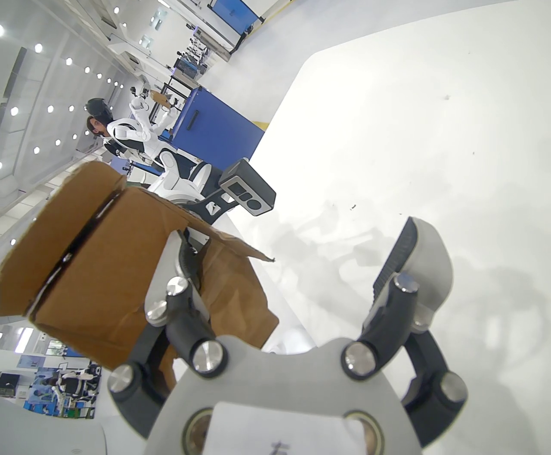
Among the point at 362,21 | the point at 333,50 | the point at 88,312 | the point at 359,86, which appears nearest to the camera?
the point at 88,312

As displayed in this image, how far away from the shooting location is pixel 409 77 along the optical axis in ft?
1.17

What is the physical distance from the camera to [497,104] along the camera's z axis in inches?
9.56

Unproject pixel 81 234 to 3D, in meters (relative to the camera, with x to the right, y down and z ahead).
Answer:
(-0.102, 0.010, 0.097)

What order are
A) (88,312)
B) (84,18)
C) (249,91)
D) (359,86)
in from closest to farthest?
1. (88,312)
2. (359,86)
3. (249,91)
4. (84,18)

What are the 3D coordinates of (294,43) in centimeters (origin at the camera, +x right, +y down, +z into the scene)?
(13.6, -212.5, 250.8)

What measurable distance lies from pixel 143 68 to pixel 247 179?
21.640 feet

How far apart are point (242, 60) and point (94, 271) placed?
502.3 centimetres

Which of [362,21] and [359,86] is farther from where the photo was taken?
[362,21]

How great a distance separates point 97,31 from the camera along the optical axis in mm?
4123

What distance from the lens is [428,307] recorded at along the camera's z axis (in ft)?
0.24

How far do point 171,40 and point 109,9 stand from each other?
4.656 ft

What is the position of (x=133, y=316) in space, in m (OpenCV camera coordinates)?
(-0.083, 0.056, 0.108)

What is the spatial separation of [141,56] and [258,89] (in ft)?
13.28

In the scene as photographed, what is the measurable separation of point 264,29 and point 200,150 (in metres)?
3.95

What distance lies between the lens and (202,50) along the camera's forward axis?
470.6cm

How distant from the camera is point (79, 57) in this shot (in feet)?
13.79

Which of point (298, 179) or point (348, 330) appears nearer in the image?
point (348, 330)

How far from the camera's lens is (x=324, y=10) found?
224.6 centimetres

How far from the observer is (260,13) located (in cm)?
394.1

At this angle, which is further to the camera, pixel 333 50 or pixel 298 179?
pixel 333 50

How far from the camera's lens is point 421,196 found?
274mm

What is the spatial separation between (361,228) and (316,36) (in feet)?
8.71
